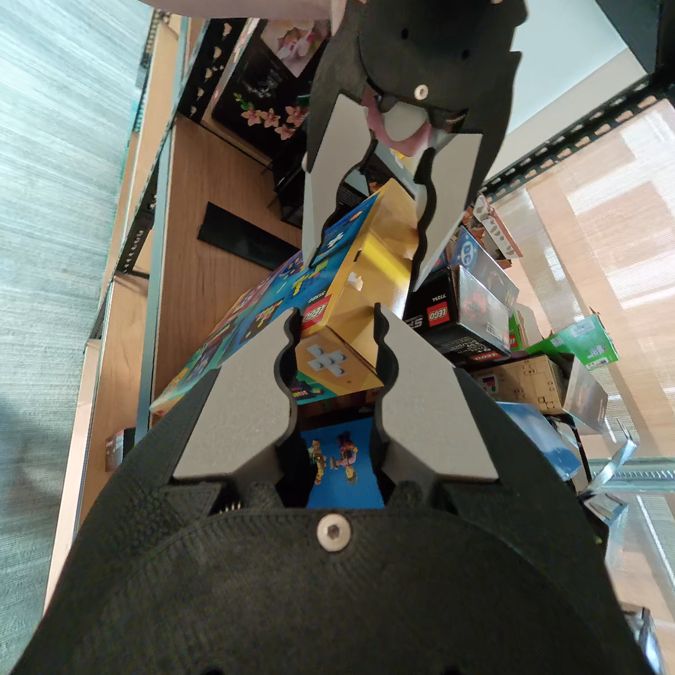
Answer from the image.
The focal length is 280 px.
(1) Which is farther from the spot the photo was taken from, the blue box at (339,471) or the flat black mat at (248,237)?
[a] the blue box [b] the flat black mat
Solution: b
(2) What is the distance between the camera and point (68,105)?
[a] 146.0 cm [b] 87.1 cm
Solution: a
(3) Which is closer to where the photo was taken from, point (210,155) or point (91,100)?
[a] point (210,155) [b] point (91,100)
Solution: a
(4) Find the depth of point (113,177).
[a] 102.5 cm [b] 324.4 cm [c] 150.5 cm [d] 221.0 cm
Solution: c
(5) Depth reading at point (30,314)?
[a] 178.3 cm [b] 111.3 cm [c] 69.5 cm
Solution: b
